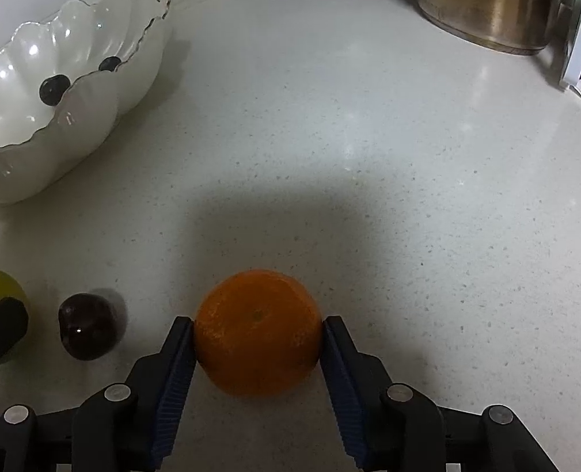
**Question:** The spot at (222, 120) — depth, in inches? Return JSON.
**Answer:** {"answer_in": 8.6}

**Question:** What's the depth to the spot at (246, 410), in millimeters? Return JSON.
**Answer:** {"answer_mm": 123}

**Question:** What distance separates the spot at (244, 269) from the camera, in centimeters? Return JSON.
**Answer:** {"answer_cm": 15.7}

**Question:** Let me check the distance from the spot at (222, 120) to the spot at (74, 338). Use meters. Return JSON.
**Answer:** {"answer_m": 0.159}

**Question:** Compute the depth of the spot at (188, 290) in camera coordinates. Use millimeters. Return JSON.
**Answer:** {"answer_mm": 153}

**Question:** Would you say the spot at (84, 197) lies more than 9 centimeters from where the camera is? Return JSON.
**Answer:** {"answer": true}

